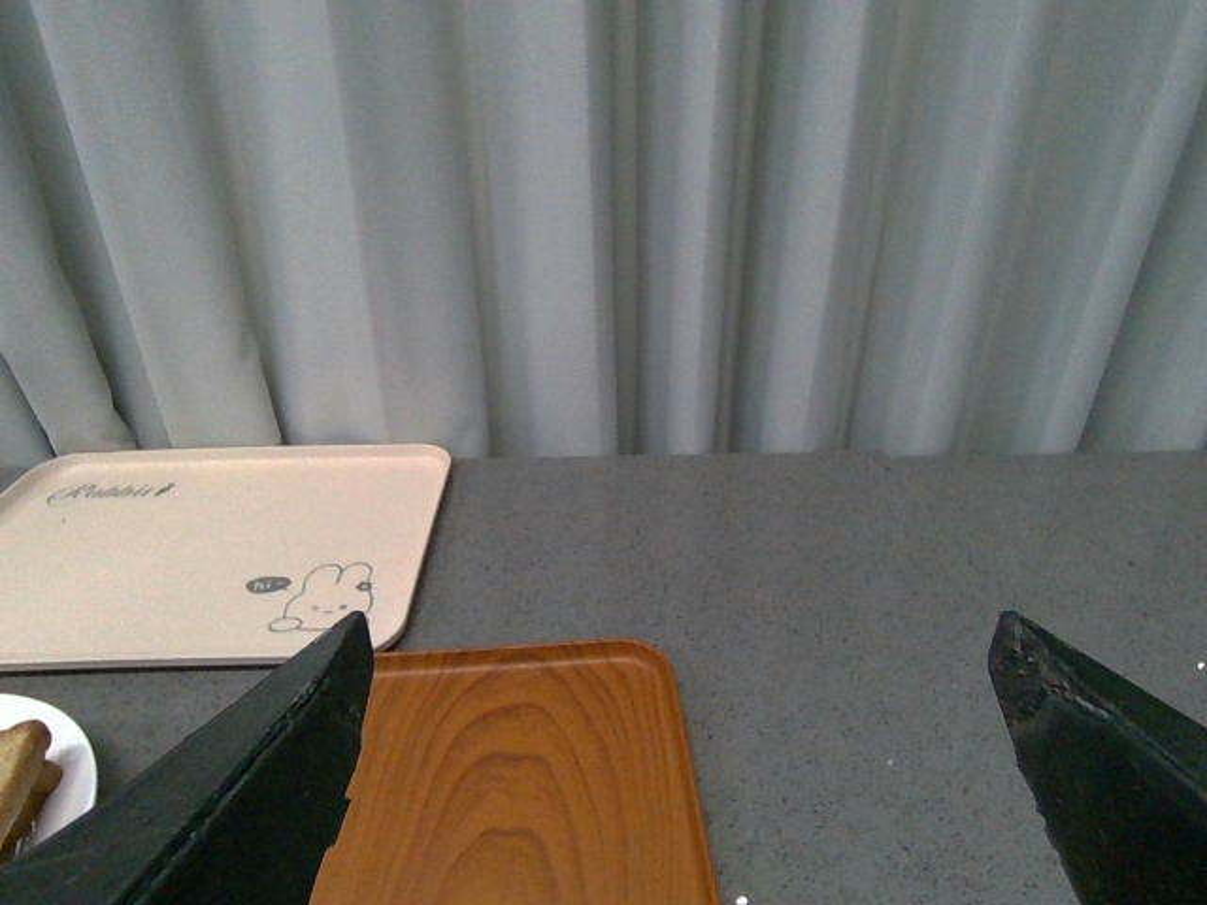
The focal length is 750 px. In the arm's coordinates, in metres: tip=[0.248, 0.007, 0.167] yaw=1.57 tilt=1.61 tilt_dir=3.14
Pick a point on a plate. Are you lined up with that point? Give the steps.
Plate: at (68, 736)
Spot straight below the gripper: below the picture
Offset right in the picture ≈ -0.307 m
Offset up in the picture ≈ 0.211 m
Picture right, in the arm's axes = (cos(yaw), sin(yaw)) = (cos(1.57), sin(1.57)) = (0.001, 1.000)
Picture up, in the arm's axes = (-sin(yaw), cos(yaw)) = (-1.000, 0.001)
Move = offset right × picture right + offset up × picture up = -0.307 × (0.001, 1.000) + 0.211 × (-1.000, 0.001) = (-0.211, -0.307) m
Goal = tip + move = (0.248, 0.007) + (-0.211, -0.307) = (0.037, -0.300) m
Length of the move = √((-0.211)² + (-0.307)²) = 0.373 m
Lined up (within 0.02 m)? 0.373 ≥ 0.02, so no
